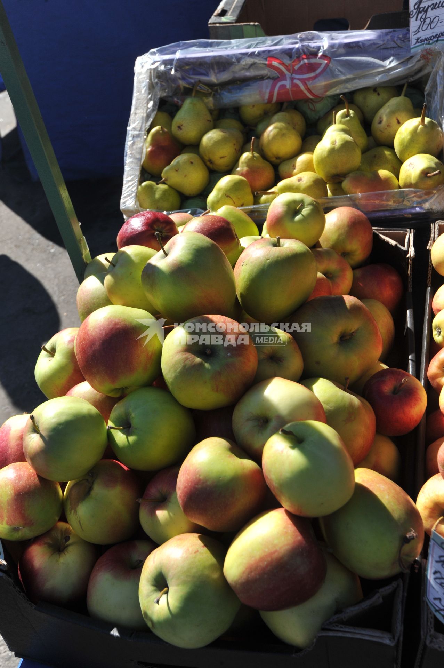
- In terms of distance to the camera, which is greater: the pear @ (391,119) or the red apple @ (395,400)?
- The pear.
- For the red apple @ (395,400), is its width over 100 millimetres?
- No.
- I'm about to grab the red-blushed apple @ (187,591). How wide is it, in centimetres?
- 8 centimetres.
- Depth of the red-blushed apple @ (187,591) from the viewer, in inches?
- 20 inches.
